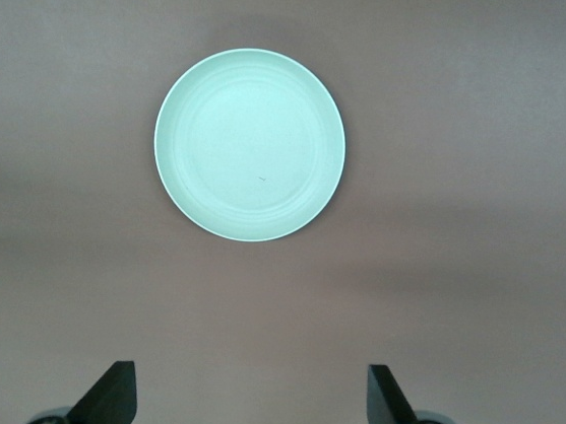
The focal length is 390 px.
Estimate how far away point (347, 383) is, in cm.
58.0
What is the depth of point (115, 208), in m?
0.516
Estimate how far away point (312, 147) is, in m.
0.481
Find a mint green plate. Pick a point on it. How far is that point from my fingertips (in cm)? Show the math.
Where the fingertips would meet: pixel (255, 371), depth ≈ 16.4 cm
Mint green plate: pixel (249, 145), depth ≈ 48.6 cm
Ahead = object depth − fingertip depth = 48.6 − 16.4 = 32.2 cm
Right of the fingertips ≈ -2.8 cm
Down from the fingertips ≈ -16.3 cm
Straight-line distance = √(ahead² + right² + down²) = √(32.2² + (-2.8)² + (-16.3)²) = 36.2 cm
